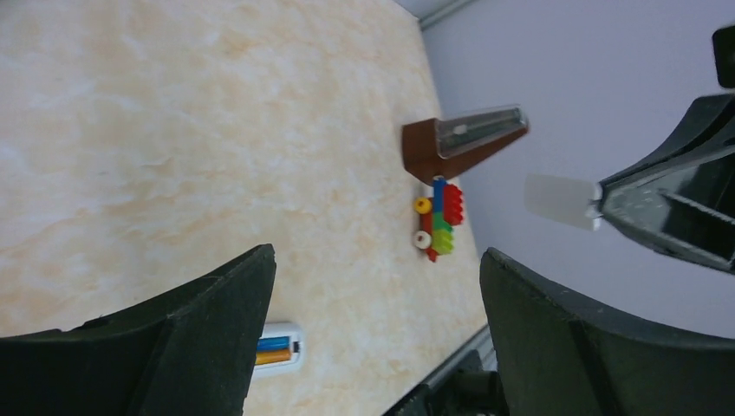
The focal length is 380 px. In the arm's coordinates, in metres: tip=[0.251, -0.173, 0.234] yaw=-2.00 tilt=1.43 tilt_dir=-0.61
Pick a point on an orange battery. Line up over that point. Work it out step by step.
Orange battery: pixel (266, 357)
Where the gripper would land: (141, 319)
Gap right in the picture ~ 0.102 m
Gap up in the picture ~ -0.019 m
Picture right, in the arm's axes = (cos(yaw), sin(yaw)) = (cos(-2.00), sin(-2.00)) = (-0.416, -0.909)
Picture up, in the arm's axes = (-sin(yaw), cos(yaw)) = (0.909, -0.416)
Move = gap right * picture right + gap up * picture up = 0.102 * (-0.416, -0.909) + (-0.019) * (0.909, -0.416) = (-0.060, -0.085) m
Target = tip + move = (0.251, -0.173) + (-0.060, -0.085) = (0.191, -0.258) m
Distance to move = sqrt((-0.060)**2 + (-0.085)**2) = 0.104 m
Already lined up (within 0.02 m)? 0.104 >= 0.02, so no
